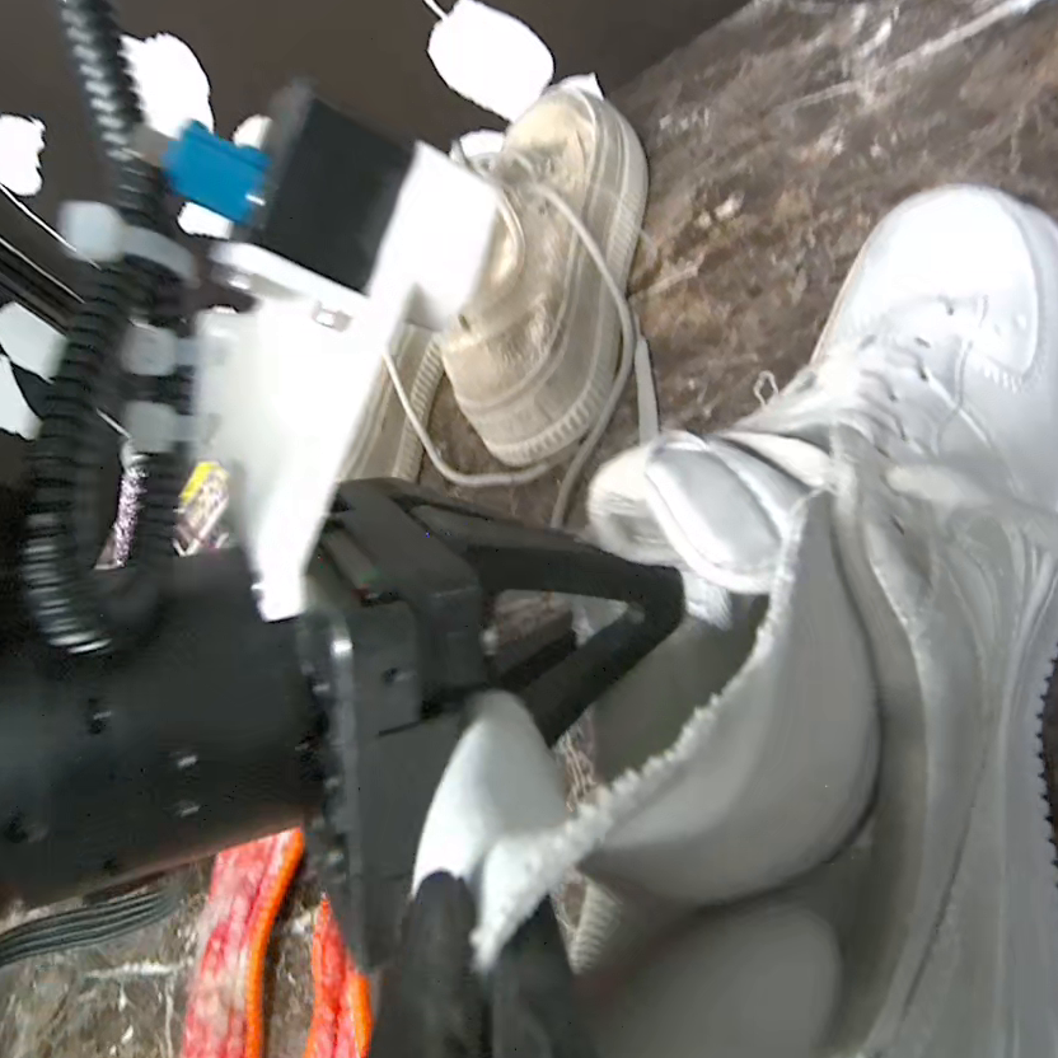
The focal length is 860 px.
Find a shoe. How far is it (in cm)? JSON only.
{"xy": [911, 499], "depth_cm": 19.6}
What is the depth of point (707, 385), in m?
0.387
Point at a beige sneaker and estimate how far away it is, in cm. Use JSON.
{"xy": [529, 350], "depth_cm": 40.6}
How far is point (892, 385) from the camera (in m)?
0.231
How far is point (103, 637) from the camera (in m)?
0.152
